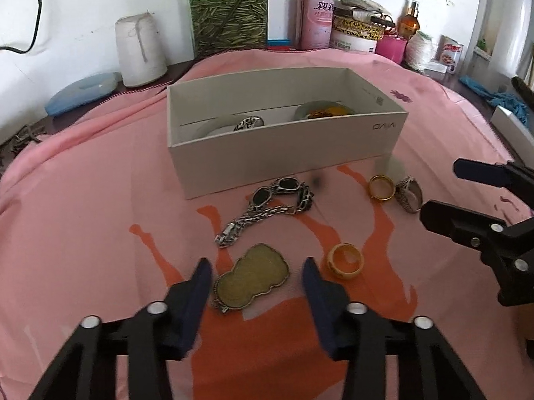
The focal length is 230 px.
the white cardboard box located at (x=287, y=151) camera range: 15.1 cm
the flat gourd-shaped brass pendant located at (x=251, y=277) depth value: 12.4 cm
the flat gourd-shaped brass pendant located at (x=251, y=277) overall length: 4.6 cm
est. distance the white cardboard box located at (x=287, y=151) to the pink cloth located at (x=66, y=250): 17.9 cm
